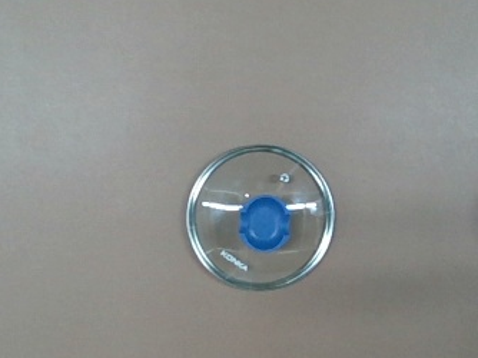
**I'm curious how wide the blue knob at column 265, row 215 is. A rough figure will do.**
5 centimeters or so.

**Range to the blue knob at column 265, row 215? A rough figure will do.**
I'd say 60 centimeters.

